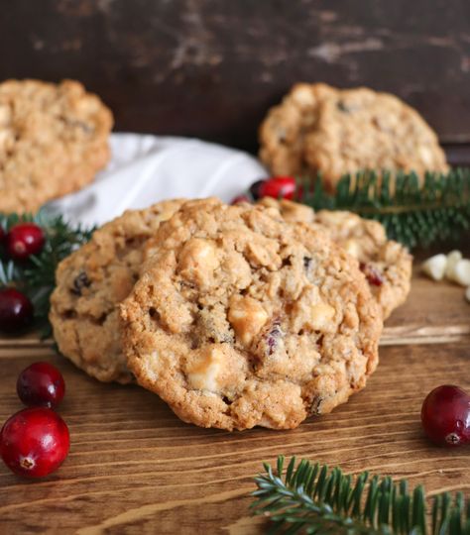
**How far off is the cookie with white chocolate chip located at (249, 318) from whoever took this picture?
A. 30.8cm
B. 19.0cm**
A

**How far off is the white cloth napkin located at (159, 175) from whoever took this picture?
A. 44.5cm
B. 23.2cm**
A

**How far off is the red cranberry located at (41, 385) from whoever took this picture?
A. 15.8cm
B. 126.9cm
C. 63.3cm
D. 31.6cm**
D

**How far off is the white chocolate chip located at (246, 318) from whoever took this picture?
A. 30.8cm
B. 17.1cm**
A

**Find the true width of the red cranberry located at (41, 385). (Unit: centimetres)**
1.5cm

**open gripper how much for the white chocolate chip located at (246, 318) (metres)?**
0.012m

